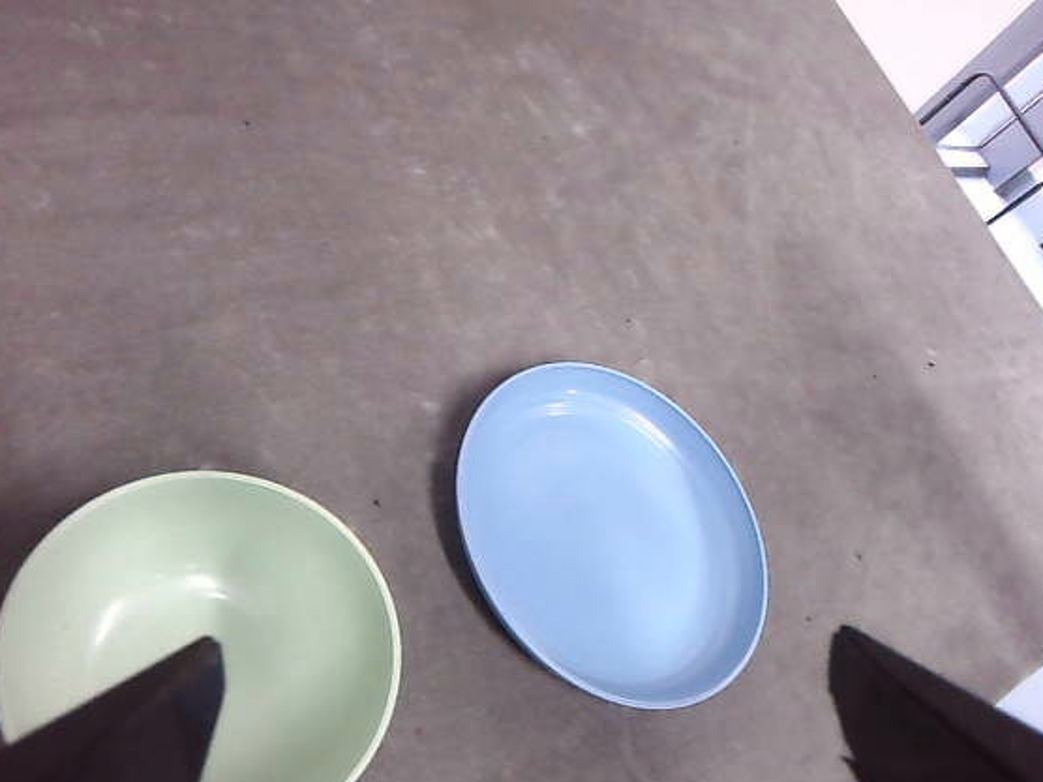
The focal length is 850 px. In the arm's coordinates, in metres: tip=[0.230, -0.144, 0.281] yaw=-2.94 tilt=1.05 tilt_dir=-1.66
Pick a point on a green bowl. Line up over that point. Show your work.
Green bowl: at (284, 657)
Where the gripper would land: below the picture
Offset right in the picture: about 0.007 m
Offset up in the picture: about 0.093 m
Picture right, in the arm's axes = (cos(yaw), sin(yaw)) = (cos(-2.94), sin(-2.94)) = (-0.980, -0.200)
Picture up, in the arm's axes = (-sin(yaw), cos(yaw)) = (0.200, -0.980)
Move = offset right * picture right + offset up * picture up = 0.007 * (-0.980, -0.200) + 0.093 * (0.200, -0.980) = (0.012, -0.093) m
Target = tip + move = (0.230, -0.144) + (0.012, -0.093) = (0.242, -0.237) m
Length of the move = sqrt(0.012^2 + (-0.093)^2) = 0.094 m
Already lined up (within 0.02 m)? 0.094 >= 0.02, so no
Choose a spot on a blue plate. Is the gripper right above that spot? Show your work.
Blue plate: at (610, 531)
Where the gripper would land: below the picture
Offset right in the picture: about 0.173 m
Offset up in the picture: about 0.194 m
Picture right, in the arm's axes = (cos(yaw), sin(yaw)) = (cos(-2.94), sin(-2.94)) = (-0.980, -0.200)
Picture up, in the arm's axes = (-sin(yaw), cos(yaw)) = (0.200, -0.980)
Move = offset right * picture right + offset up * picture up = 0.173 * (-0.980, -0.200) + 0.194 * (0.200, -0.980) = (-0.131, -0.225) m
Target = tip + move = (0.230, -0.144) + (-0.131, -0.225) = (0.099, -0.369) m
Length of the move = sqrt((-0.131)^2 + (-0.225)^2) = 0.260 m
Lined up (within 0.02 m)? 0.260 >= 0.02, so no
